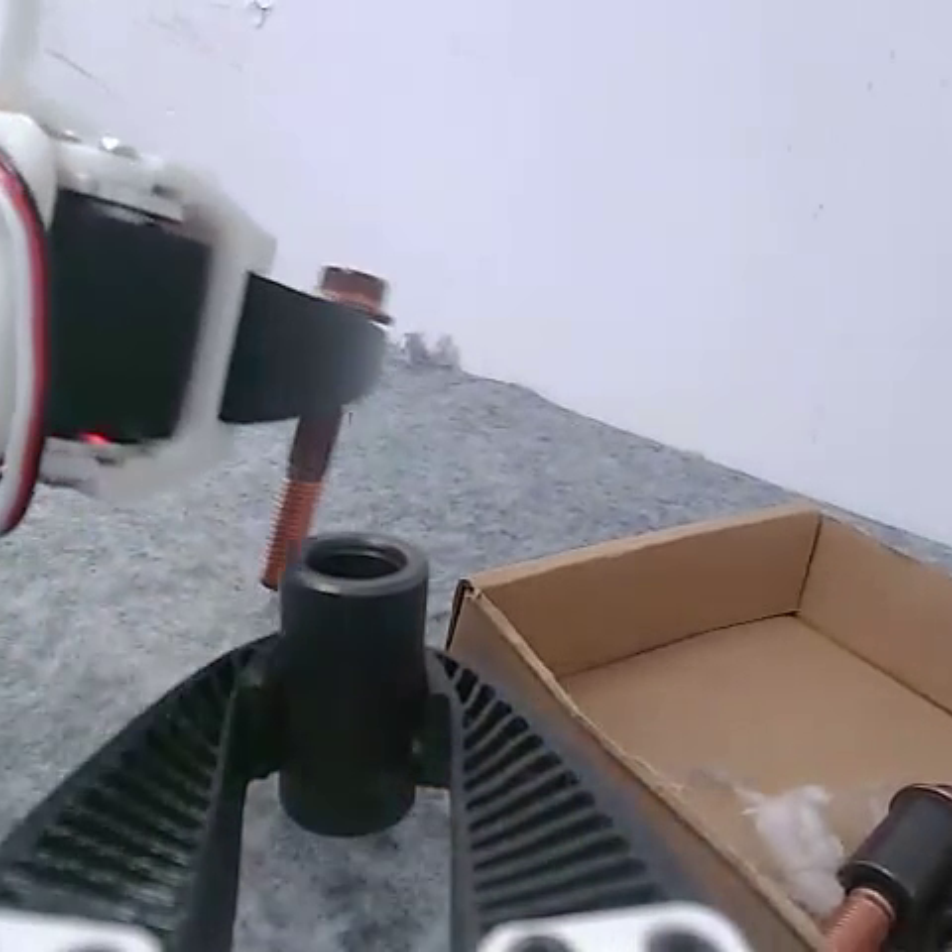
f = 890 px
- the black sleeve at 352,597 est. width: 0.020 metres
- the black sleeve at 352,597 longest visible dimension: 0.040 metres
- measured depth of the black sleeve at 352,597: 0.108 metres
